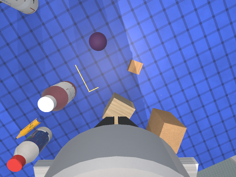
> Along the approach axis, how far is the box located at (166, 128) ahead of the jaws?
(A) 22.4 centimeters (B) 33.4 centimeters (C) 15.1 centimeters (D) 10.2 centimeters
(C) 15.1 centimeters
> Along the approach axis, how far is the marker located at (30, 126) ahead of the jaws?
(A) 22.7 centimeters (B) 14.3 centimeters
(A) 22.7 centimeters
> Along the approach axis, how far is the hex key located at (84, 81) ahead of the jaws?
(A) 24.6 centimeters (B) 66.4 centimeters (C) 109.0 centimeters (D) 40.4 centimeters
(A) 24.6 centimeters
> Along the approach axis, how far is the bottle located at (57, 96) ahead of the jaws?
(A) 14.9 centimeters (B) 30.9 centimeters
(A) 14.9 centimeters
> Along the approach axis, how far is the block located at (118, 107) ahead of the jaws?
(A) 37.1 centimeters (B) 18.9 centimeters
(B) 18.9 centimeters
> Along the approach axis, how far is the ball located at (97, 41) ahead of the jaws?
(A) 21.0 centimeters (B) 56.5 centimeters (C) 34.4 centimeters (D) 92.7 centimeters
(A) 21.0 centimeters
